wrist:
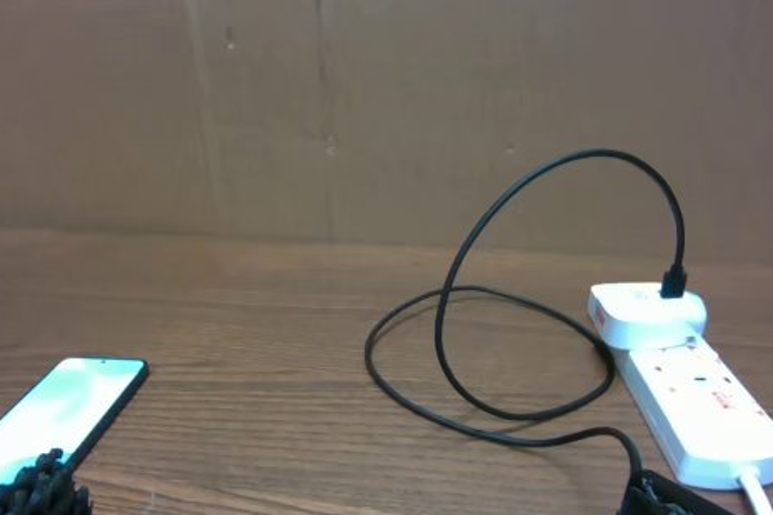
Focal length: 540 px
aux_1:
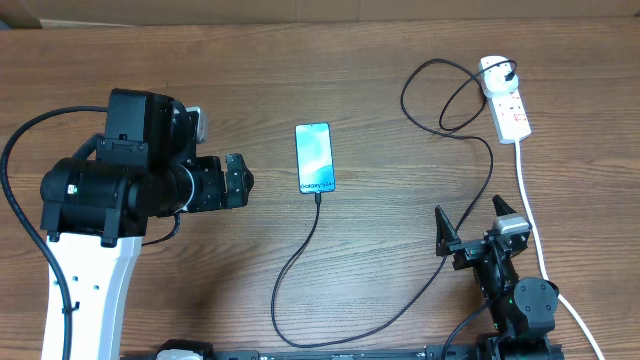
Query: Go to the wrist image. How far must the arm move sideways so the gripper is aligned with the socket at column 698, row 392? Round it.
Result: Measured sideways from the fingers, the position of the socket at column 698, row 392 is 21 centimeters to the right.
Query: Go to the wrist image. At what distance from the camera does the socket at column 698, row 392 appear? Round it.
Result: Seen from the camera, the socket at column 698, row 392 lies at a depth of 34 centimeters.
